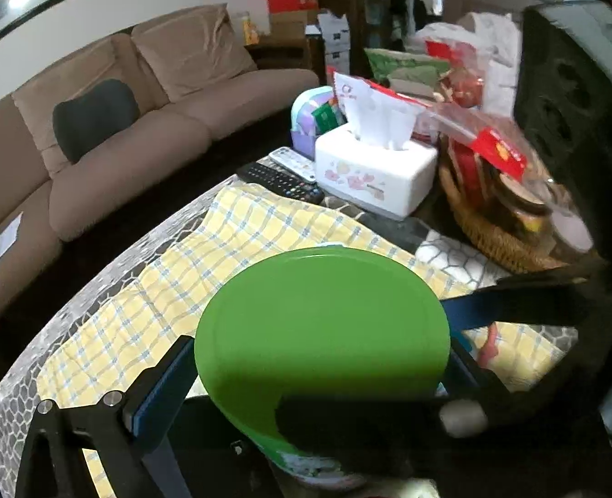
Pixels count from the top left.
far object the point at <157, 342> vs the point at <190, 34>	The point at <190, 34>.
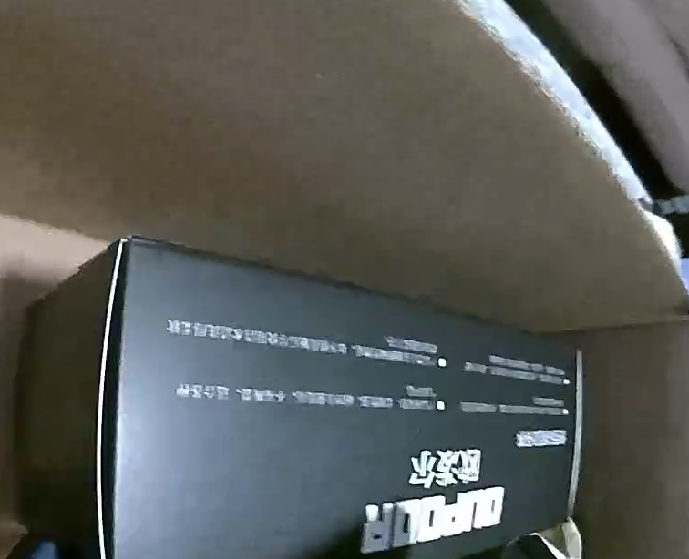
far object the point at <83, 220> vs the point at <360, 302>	The point at <83, 220>.
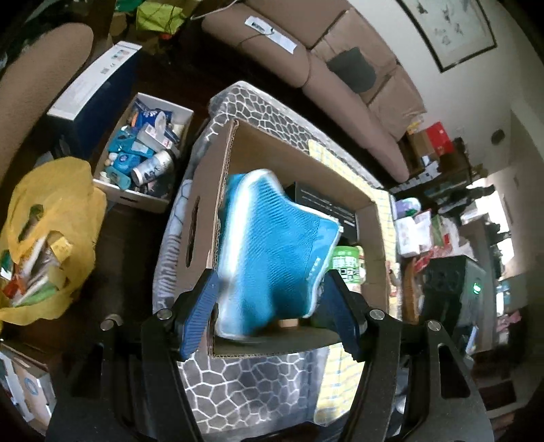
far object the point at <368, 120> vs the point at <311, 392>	The point at <368, 120>.
